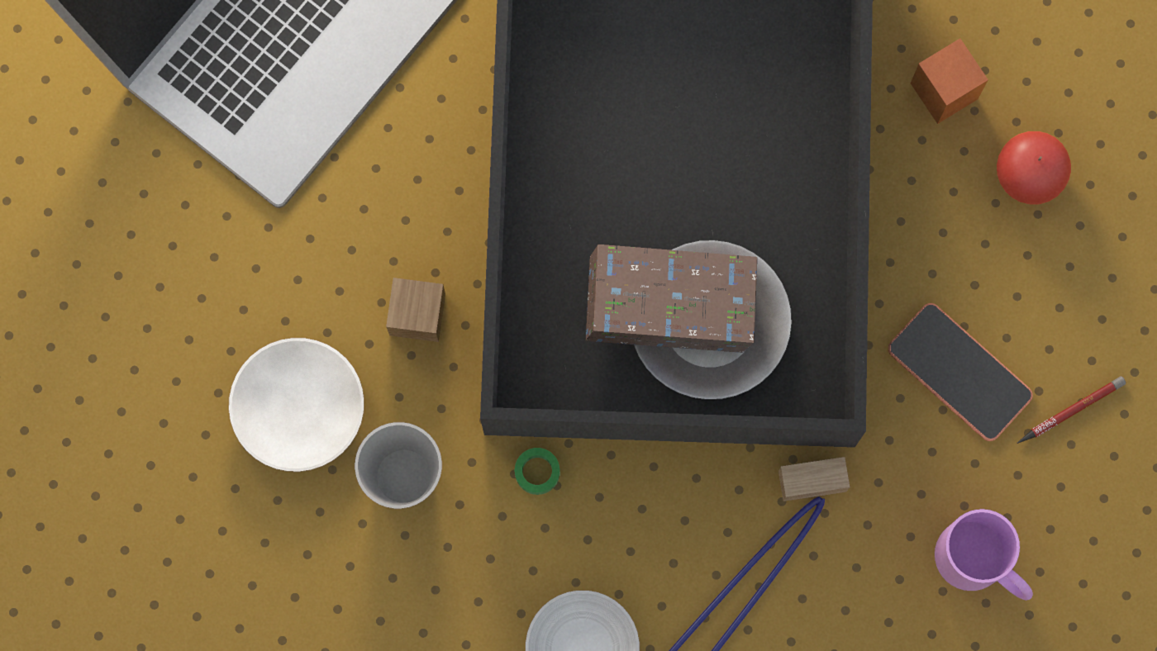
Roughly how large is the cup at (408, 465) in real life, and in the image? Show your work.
True span: about 9.3 cm
Endpoints: (355, 465), (440, 465)
Span in pixels = 440 - 355 = 85 px
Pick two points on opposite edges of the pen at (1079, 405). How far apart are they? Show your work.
True span: about 13.6 cm
Endpoints: (1016, 443), (1124, 379)
Span in pixels = sqrt((1124 - 1016)^2 + (443 - 379)^2) = 126 px
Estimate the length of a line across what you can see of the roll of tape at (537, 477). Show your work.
True span: about 5.0 cm
Endpoints: (537, 448), (537, 494)
Span in pixels = 494 - 448 = 46 px
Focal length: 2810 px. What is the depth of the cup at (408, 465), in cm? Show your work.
Distance = focal length * true span / span in pixels = 2810 * 9.3 / 85 = 307.4 cm
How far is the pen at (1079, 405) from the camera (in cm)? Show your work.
Distance = focal length * true span / span in pixels = 2810 * 13.6 / 126 = 303.3 cm
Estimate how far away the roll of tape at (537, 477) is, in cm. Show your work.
Distance = focal length * true span / span in pixels = 2810 * 5.0 / 46 = 305.4 cm
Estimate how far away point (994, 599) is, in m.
2.997
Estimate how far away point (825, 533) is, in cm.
301.0
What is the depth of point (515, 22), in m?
3.110
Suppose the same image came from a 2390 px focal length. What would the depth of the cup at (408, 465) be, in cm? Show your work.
Distance = focal length * true span / span in pixels = 2390 * 9.3 / 85 = 261.5 cm
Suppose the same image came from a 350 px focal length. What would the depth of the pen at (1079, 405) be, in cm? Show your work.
Distance = focal length * true span / span in pixels = 350 * 13.6 / 126 = 37.8 cm
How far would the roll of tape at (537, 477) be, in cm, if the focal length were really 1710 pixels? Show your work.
Distance = focal length * true span / span in pixels = 1710 * 5.0 / 46 = 185.9 cm
